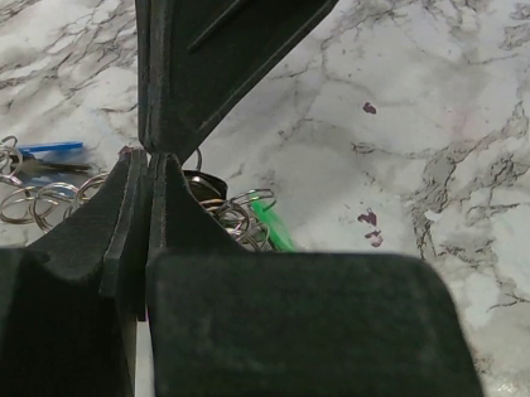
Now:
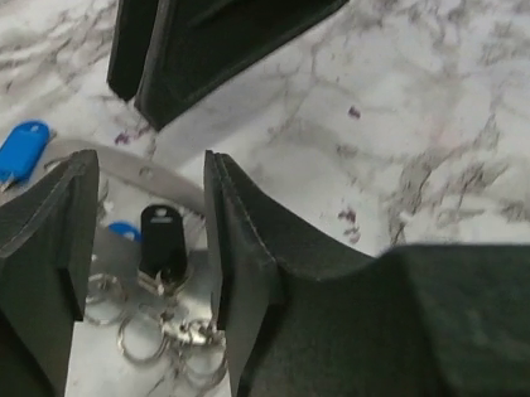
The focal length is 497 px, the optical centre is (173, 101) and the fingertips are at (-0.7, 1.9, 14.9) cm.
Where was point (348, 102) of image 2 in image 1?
[363, 98]
